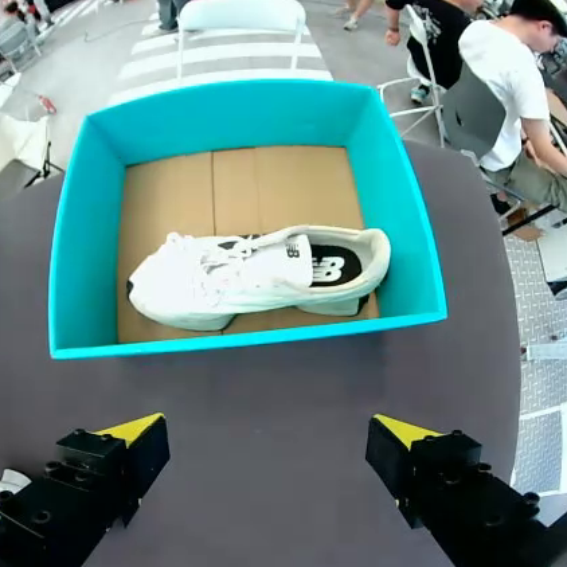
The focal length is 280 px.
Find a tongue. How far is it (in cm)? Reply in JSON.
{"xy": [286, 261], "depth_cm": 25.8}
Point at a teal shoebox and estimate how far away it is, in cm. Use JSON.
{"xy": [242, 113], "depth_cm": 30.0}
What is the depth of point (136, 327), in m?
0.34
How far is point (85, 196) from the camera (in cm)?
25.9
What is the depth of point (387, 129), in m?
0.25
